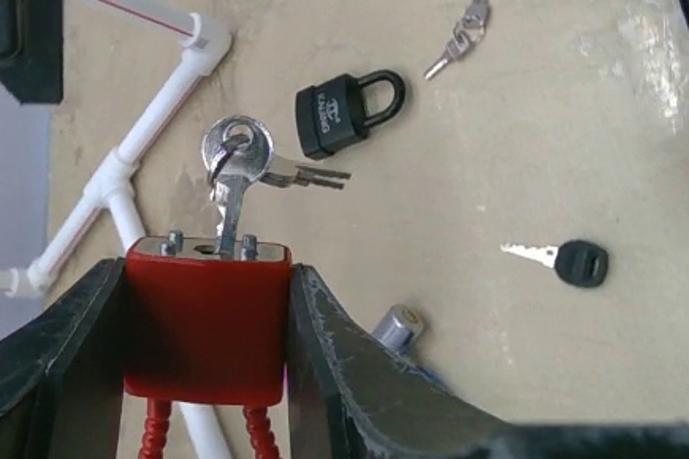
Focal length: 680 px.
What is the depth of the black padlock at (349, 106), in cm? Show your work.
Real size: about 5.3 cm
Opposite edges: (338, 76), (362, 140)
Size in the image = sqrt((362 - 338)^2 + (140 - 76)^2) = 68 px
Distance from the camera = focal length * real size / size in the image = 680 * 5.3 / 68 = 53.0 cm
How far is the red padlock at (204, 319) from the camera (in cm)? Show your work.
Real size: about 3.3 cm
Opposite edges: (199, 403), (209, 239)
Size in the image = sqrt((209 - 199)^2 + (403 - 239)^2) = 164 px
Distance from the camera = focal length * real size / size in the image = 680 * 3.3 / 164 = 13.7 cm
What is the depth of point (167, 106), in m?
0.677
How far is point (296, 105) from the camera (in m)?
0.539
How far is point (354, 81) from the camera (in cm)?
52.0
